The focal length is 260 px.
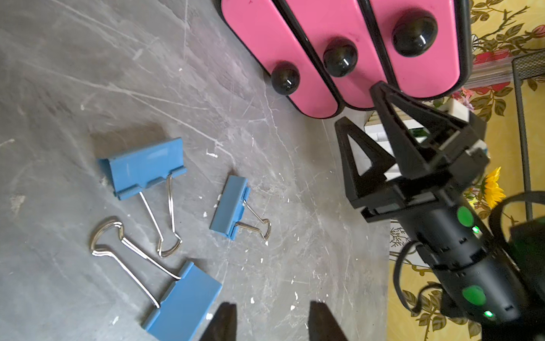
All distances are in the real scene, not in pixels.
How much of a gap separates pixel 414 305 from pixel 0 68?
83.0 centimetres

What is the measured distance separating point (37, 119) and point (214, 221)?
0.445 ft

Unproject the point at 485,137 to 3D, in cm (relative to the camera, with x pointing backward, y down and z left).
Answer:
(-66.7, -8.0, -55.0)

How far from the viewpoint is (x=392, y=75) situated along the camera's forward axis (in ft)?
0.833

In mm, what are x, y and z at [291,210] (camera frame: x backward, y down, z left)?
(-327, 47, -25)

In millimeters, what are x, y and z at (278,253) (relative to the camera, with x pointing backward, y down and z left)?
(-302, 92, -8)

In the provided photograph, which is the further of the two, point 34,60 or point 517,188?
point 517,188

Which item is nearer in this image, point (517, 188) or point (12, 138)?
point (12, 138)

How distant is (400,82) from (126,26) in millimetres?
244

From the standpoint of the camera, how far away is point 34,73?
0.136 metres

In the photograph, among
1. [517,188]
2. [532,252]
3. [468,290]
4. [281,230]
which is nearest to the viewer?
[532,252]

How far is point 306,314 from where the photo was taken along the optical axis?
0.345 meters

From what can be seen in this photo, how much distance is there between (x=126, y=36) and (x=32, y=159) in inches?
3.74

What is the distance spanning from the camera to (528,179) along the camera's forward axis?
0.584 m

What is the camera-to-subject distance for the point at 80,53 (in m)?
0.154

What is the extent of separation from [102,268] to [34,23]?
0.447ft

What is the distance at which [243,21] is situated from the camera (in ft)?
0.779

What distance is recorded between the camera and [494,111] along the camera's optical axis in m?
0.671

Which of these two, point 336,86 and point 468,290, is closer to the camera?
point 468,290

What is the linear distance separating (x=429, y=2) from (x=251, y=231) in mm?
234

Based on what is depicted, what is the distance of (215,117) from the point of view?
0.234 meters

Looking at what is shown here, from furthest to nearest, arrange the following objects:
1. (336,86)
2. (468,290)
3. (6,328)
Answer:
(336,86) → (468,290) → (6,328)

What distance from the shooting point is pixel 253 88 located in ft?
0.912
